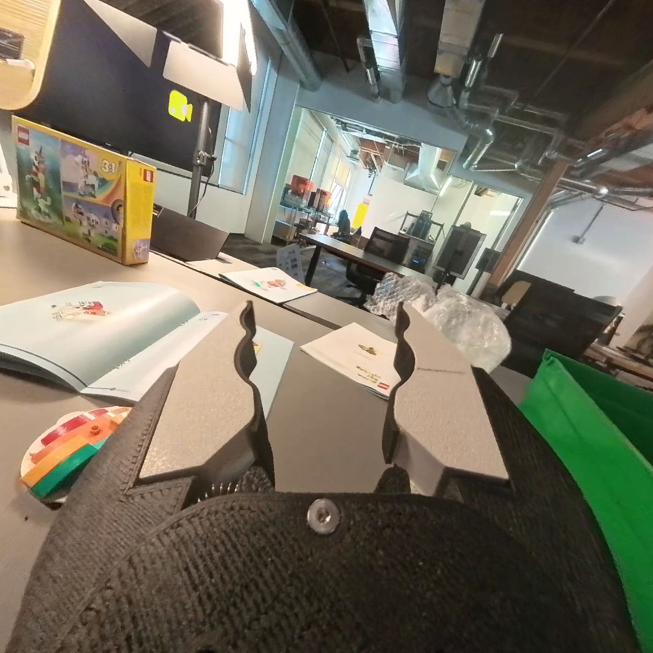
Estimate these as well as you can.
Operator: I'd like the distance from the camera to pixel (616, 88). I need it in centimeters.
Robot: 295
Operator: Verify: the green bag near (583, 441) has smaller depth from the camera than pixel (624, 114).
Robot: Yes.
Operator: How far does the camera sit from pixel (604, 174)? I need it in centimeters.
Robot: 413
Operator: Depth estimate for the lego box near (84, 194), please. I need it in centimeters.
Robot: 38
Operator: What's the range from the camera to pixel (327, 77)? I need it in centimeters.
Robot: 440
Operator: Please tell me the depth of pixel (649, 639) as seen from the camera. I need it in centimeters.
Robot: 10
Operator: Give the depth of pixel (130, 308) relative to the camera. I need it in centimeters.
Robot: 27
Operator: How far is pixel (519, 237) from where the picture was taken? I need it in centimeters.
Robot: 425
